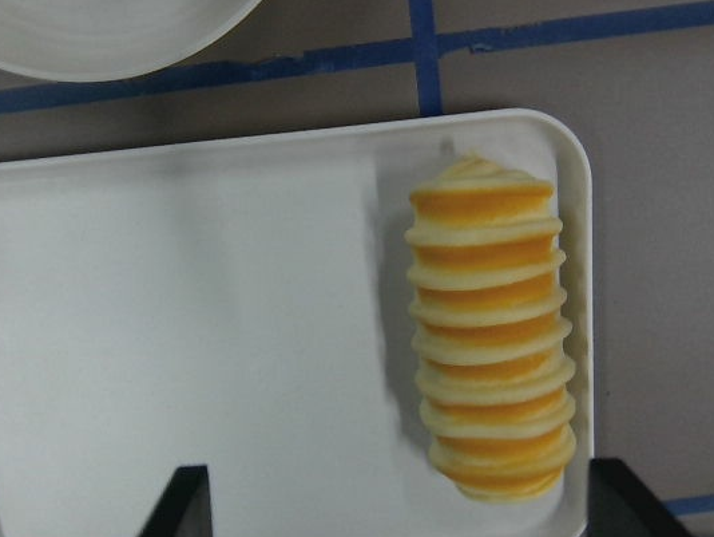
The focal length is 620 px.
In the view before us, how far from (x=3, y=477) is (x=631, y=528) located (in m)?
0.299

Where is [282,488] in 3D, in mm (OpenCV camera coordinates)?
(-37, 109, 312)

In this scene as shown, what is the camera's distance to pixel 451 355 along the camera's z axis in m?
0.254

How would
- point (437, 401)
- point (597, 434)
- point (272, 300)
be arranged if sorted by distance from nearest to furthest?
point (437, 401) → point (272, 300) → point (597, 434)

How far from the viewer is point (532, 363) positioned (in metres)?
0.254

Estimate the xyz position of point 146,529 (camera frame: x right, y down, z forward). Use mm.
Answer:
(-39, 49, 117)

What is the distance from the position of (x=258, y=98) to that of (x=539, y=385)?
167 mm

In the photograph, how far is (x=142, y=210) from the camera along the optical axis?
0.903 feet

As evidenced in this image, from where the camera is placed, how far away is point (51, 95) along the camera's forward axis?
26.4 cm

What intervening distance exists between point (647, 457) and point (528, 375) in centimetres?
10.8

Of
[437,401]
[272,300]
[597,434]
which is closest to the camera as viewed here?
[437,401]

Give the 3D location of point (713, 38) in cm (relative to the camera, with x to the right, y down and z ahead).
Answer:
(15.2, -9.8, 26.3)

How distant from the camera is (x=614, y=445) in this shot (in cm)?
31.2

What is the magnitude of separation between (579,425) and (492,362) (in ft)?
0.262

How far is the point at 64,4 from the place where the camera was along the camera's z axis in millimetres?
251

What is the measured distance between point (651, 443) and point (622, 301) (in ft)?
0.253

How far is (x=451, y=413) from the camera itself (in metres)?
0.265

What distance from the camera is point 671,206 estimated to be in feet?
0.924

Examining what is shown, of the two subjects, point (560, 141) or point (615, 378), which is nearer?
point (560, 141)

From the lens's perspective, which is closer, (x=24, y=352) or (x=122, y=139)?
(x=122, y=139)

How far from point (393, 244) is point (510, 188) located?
0.206 ft

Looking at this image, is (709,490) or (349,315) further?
(709,490)

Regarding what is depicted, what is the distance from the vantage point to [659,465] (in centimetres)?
31.5
